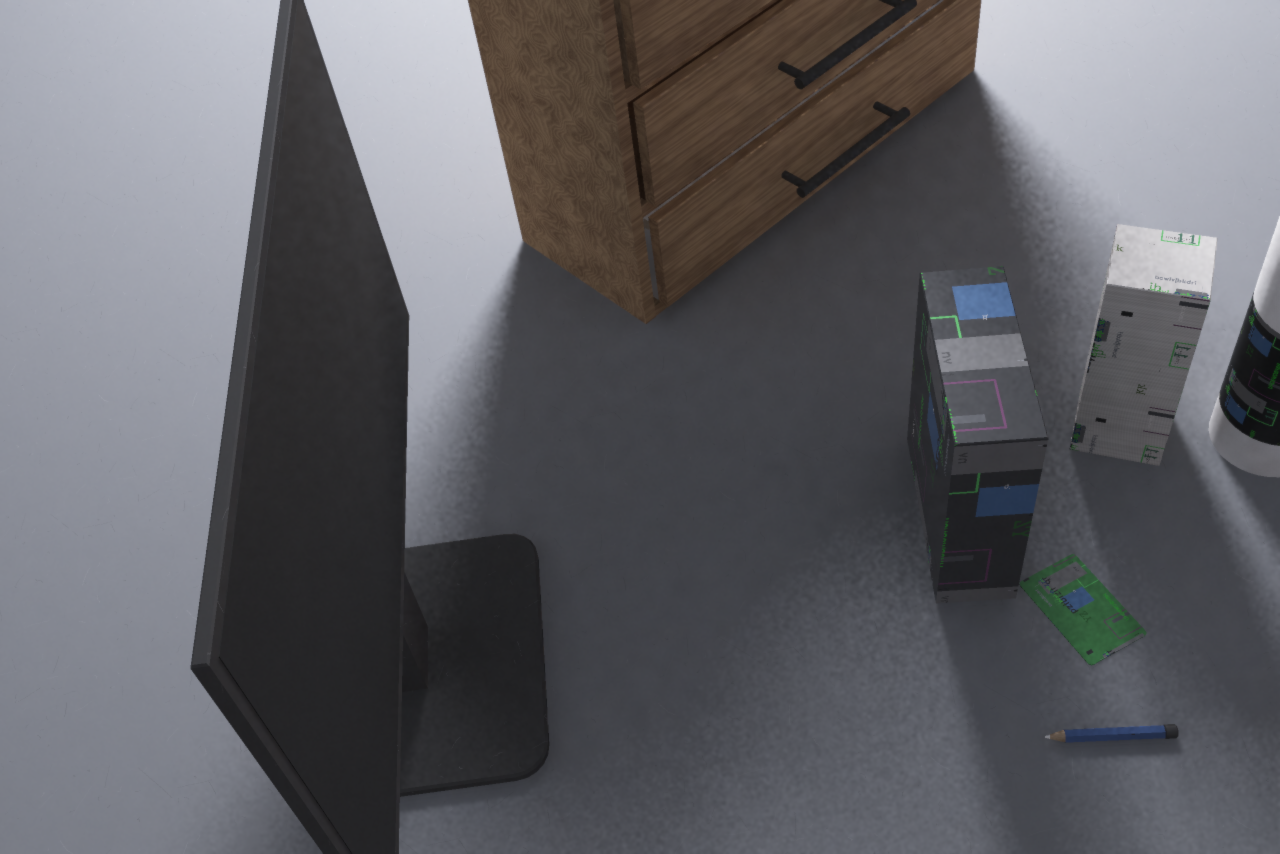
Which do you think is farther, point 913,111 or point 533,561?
point 913,111

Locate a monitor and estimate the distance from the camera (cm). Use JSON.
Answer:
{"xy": [341, 518], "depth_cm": 81.0}

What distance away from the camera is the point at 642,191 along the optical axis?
1.183 meters

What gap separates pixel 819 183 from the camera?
1.281m

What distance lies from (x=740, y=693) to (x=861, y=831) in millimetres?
137

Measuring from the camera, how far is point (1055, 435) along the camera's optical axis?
1.150 metres

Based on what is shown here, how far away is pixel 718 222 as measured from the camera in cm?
125.9

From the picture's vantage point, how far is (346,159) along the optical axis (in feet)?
3.185

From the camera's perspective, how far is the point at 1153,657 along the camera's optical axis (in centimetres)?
100.9

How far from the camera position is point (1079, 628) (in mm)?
1030

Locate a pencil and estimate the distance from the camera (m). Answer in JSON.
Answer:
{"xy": [1116, 733], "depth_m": 0.964}

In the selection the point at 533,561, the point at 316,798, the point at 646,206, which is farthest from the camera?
the point at 646,206

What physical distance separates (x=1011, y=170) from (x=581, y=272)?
448mm

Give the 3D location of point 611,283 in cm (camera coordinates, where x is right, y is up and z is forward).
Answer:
(-2.7, 13.6, 128.5)

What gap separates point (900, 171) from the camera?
54.48 inches

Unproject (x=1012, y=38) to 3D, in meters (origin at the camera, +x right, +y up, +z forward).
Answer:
(0.414, 0.431, 1.505)

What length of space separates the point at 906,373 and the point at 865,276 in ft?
0.422

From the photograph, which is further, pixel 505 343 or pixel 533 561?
pixel 505 343

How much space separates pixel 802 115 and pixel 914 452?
1.157 feet
